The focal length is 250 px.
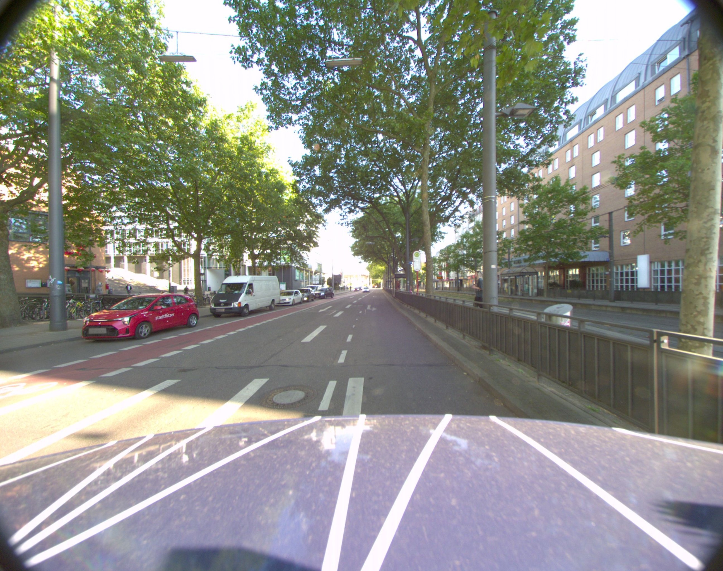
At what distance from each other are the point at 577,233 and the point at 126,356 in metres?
29.9

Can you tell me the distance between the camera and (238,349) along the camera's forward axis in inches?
284

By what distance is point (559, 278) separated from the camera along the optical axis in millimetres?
40156

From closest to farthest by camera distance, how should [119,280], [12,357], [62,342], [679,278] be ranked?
[12,357], [62,342], [679,278], [119,280]

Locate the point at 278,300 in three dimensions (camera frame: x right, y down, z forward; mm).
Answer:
(-6585, 961, 19818)

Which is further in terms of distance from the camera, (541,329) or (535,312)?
(535,312)

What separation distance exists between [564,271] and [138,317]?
48998 millimetres

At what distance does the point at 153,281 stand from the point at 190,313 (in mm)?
59830

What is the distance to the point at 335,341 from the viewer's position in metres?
7.75

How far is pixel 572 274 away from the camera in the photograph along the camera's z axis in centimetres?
3747

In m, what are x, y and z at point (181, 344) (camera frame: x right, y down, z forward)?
(-5.78, 1.77, 8.08)

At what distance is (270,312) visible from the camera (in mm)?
17762

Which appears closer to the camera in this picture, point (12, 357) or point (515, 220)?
point (12, 357)

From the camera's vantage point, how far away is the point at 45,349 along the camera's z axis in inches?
303

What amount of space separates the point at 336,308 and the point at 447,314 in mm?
13113

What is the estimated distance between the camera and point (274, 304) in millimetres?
19159

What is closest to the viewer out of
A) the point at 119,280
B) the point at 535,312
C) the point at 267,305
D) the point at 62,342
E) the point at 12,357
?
the point at 12,357

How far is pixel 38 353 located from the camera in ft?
23.9

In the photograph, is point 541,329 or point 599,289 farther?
point 599,289

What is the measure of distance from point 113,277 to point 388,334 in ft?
214

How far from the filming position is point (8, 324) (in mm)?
10416

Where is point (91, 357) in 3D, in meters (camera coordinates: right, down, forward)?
(-7.32, 1.85, 6.84)

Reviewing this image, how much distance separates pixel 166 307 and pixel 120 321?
6.22 ft
